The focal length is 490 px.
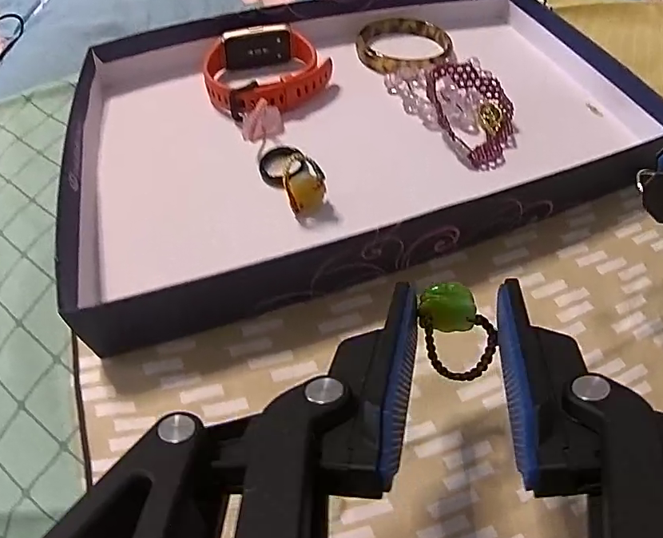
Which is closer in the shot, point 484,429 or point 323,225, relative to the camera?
point 484,429

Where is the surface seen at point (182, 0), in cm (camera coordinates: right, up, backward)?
(-17.2, 26.6, -44.7)

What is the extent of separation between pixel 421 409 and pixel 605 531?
11.1 centimetres

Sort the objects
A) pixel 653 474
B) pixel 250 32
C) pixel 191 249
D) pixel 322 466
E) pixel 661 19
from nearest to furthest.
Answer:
pixel 653 474, pixel 322 466, pixel 191 249, pixel 250 32, pixel 661 19

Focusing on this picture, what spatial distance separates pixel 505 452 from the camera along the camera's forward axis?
14.9cm

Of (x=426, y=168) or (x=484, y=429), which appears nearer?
(x=484, y=429)

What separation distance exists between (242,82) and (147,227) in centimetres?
11.1

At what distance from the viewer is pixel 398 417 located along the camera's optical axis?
0.088 m

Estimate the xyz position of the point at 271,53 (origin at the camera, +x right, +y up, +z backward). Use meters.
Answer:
(-0.040, 0.124, -0.272)

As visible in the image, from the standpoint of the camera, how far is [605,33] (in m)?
0.308

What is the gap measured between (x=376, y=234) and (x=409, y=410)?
0.061 meters

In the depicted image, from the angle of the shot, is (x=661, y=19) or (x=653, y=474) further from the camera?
(x=661, y=19)

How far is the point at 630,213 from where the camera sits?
204 millimetres

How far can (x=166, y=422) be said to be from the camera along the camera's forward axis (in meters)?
0.082

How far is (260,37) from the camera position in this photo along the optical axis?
26.3 centimetres

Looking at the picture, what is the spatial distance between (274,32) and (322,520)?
0.262 m

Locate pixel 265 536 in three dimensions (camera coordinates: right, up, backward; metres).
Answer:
(-0.011, -0.036, -0.059)

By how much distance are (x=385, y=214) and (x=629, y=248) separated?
112 millimetres

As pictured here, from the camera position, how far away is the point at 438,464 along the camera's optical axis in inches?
5.87

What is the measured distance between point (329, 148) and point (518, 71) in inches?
5.49

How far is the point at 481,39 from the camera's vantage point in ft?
0.981

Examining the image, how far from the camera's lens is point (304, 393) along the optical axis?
0.288 ft

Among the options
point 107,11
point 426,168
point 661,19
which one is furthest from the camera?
point 107,11
